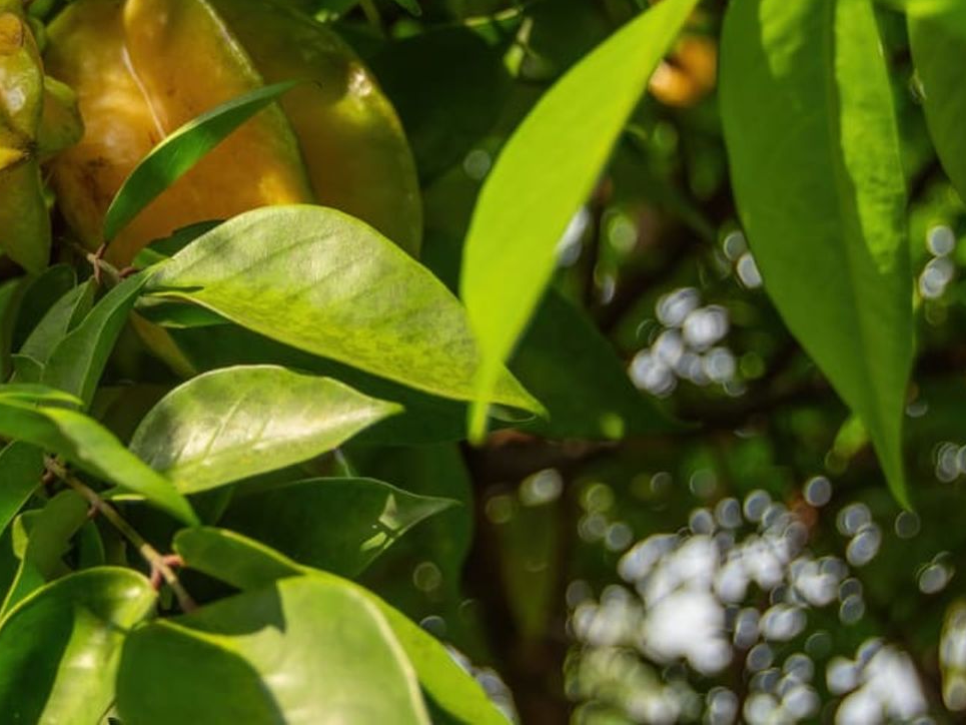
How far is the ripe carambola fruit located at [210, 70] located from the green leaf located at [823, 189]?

17.3 cm.

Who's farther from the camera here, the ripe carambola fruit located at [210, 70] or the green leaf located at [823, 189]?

The ripe carambola fruit.

